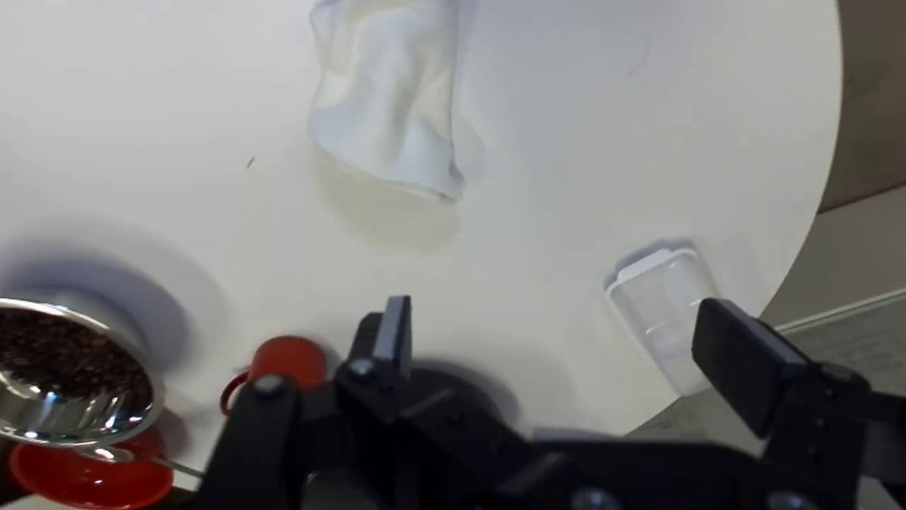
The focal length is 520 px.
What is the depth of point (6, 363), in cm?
53.1
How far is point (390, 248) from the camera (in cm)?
50.8
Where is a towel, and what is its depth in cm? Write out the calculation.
Pixel: (385, 40)
Edges: (314, 99), (451, 99)
Apparent size = 451 - 314 = 137 px
Physical size: about 10.8 cm
Distance = focal length * physical size / apparent size = 520 * 10.8 / 137 = 41.0 cm
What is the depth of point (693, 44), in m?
0.420
